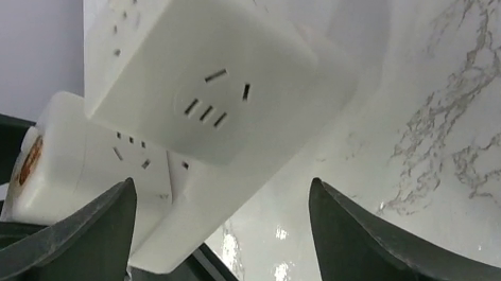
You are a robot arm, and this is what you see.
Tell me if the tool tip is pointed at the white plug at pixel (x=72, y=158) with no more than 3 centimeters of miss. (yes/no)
No.
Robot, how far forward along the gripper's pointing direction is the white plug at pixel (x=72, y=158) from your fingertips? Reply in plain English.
The fingertips would draw level with the white plug at pixel (x=72, y=158) after a forward move of 1.5 centimeters.
